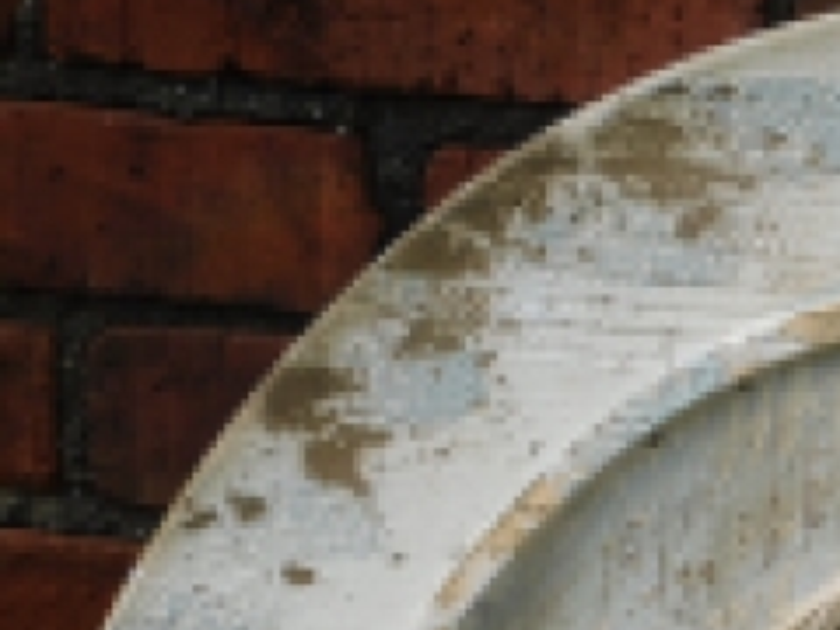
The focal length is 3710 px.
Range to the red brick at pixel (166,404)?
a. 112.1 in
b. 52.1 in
b
